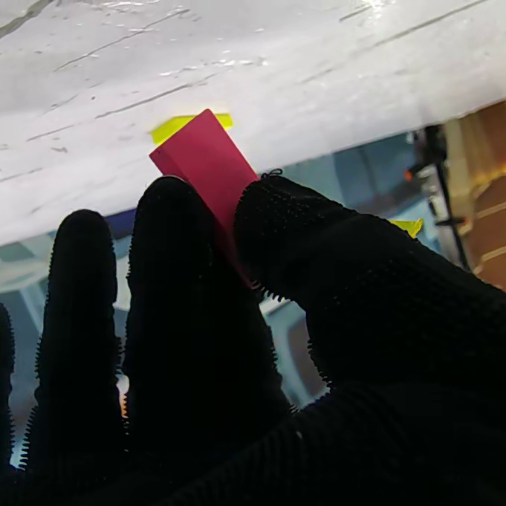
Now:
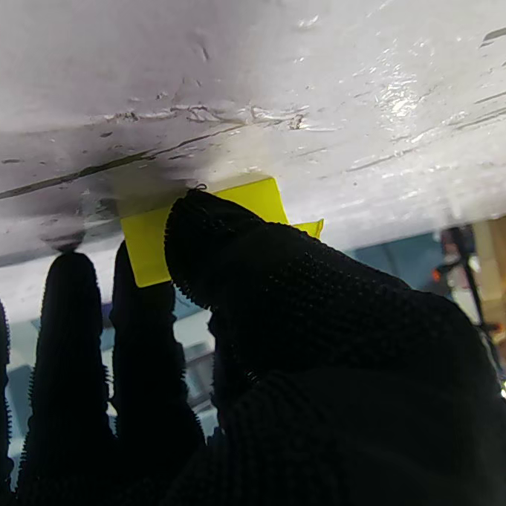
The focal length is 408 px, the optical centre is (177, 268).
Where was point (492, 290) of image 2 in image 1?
[461, 187]
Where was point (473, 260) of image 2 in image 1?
[446, 160]
